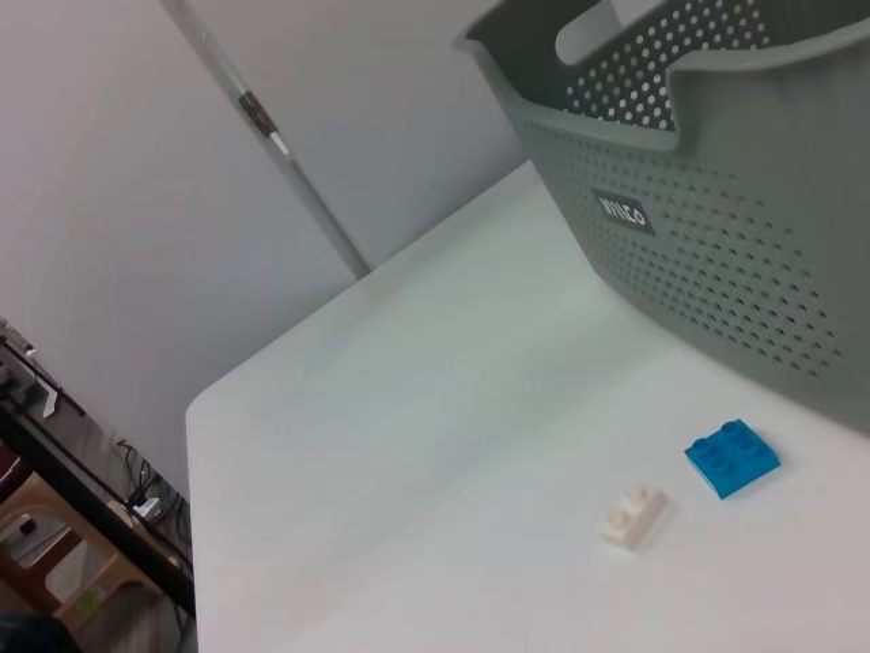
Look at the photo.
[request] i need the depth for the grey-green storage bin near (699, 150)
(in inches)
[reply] 11.9 inches
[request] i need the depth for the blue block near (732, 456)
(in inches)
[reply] 15.1 inches
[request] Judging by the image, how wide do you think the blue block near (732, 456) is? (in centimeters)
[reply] 3.1 centimeters
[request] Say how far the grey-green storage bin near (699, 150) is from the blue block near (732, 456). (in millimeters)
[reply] 153 millimeters
